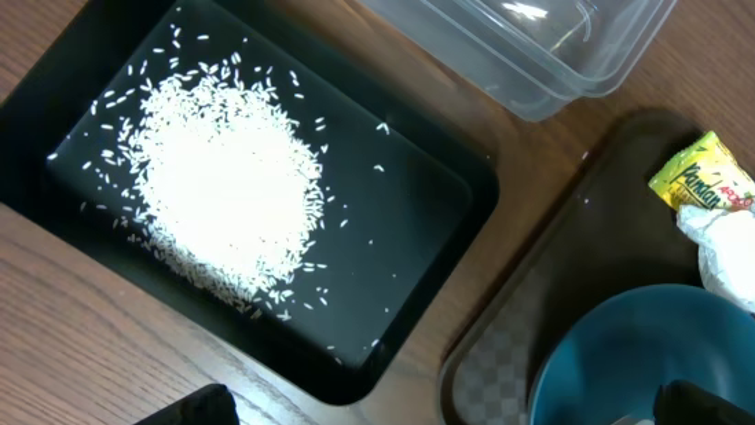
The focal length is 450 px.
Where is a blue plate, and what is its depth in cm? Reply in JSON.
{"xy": [664, 334], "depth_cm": 34.1}
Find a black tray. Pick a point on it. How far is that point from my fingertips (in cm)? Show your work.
Where the fingertips would meet: pixel (439, 406), depth ≈ 9.5 cm
Black tray: pixel (417, 206), depth ≈ 32.5 cm
Ahead = object depth - fingertip depth = 32.5 - 9.5 = 23.0 cm
Right of the fingertips ≈ -1.8 cm
Down from the fingertips ≈ -6.4 cm
Total distance = sqrt(ahead^2 + right^2 + down^2) = sqrt(23.0^2 + (-1.8)^2 + (-6.4)^2) = 23.9 cm
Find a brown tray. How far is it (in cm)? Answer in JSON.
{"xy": [612, 248], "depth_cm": 34.5}
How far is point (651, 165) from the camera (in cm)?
35.2
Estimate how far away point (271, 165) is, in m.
0.311
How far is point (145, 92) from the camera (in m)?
0.300
